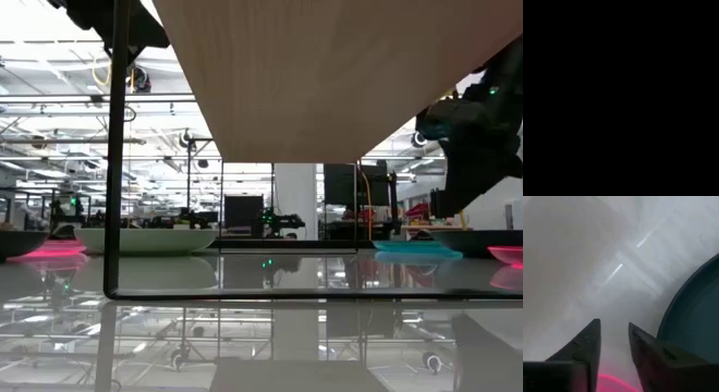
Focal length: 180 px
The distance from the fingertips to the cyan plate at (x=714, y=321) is 3.7 inches.
